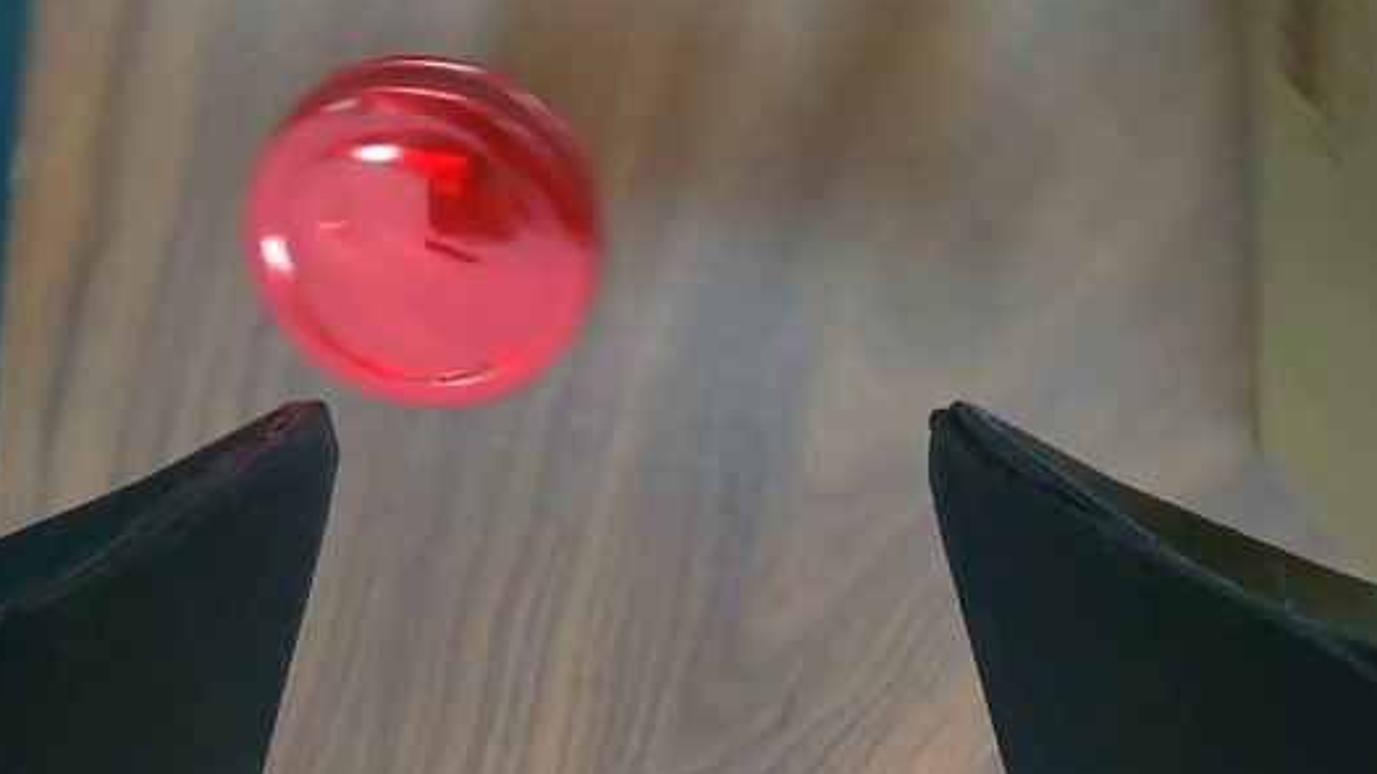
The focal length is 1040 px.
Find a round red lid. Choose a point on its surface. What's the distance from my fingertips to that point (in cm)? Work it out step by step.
Where the fingertips would meet: pixel (624, 424), depth: about 14.9 cm
Round red lid: pixel (420, 226), depth: about 17.9 cm
Forward = object depth - fingertip depth = 17.9 - 14.9 = 3.0 cm
Right of the fingertips: about -3.6 cm
Down from the fingertips: about -3.0 cm
Distance = sqrt(forward^2 + right^2 + down^2) = sqrt(3.0^2 + (-3.6)^2 + (-3.0)^2) = 5.6 cm
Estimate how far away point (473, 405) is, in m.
0.211
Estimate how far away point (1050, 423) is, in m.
0.206
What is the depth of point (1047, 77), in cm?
17.5
